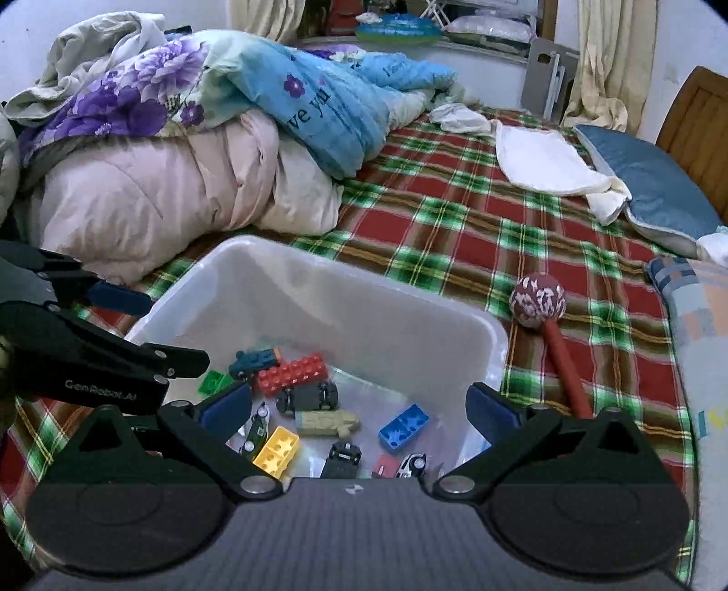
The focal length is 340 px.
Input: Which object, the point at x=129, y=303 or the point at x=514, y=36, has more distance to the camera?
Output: The point at x=514, y=36
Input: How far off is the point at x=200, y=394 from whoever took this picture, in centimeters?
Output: 32.6 cm
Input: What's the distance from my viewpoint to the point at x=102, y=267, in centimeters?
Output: 43.9 cm
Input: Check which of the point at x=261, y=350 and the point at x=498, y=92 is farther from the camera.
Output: The point at x=498, y=92
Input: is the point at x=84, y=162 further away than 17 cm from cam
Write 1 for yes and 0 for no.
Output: 1
